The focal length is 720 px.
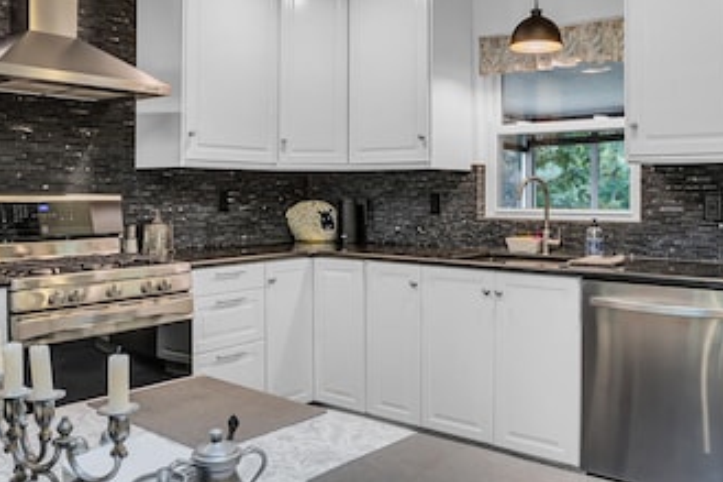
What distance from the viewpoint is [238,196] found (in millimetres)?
4290

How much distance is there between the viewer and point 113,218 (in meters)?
3.63

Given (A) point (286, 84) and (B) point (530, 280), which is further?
(A) point (286, 84)

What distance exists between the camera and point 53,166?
11.2 feet

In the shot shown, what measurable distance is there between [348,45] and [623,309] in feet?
6.96

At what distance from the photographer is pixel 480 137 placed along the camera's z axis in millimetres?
4064

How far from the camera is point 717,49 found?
9.22ft

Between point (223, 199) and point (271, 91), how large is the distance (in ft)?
2.28

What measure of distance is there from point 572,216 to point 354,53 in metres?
1.48

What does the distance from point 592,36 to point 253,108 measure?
1.80 meters

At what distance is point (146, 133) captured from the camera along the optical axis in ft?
12.2

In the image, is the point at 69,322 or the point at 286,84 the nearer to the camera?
the point at 69,322

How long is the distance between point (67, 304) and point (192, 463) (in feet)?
6.54

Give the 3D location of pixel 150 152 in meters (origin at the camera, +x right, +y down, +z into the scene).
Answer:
(-1.07, -0.45, 3.69)

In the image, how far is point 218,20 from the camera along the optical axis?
3.69 m

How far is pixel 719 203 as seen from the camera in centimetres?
320

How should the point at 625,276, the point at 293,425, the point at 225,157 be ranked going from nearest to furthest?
the point at 293,425
the point at 625,276
the point at 225,157

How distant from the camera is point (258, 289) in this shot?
370cm

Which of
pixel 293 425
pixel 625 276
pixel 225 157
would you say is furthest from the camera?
pixel 225 157

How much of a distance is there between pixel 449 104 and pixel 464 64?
0.94ft

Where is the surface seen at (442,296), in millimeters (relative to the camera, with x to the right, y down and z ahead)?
(394, 262, 3471)

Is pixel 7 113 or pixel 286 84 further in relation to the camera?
pixel 286 84

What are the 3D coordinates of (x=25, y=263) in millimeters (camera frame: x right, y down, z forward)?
(-1451, 92, 3175)
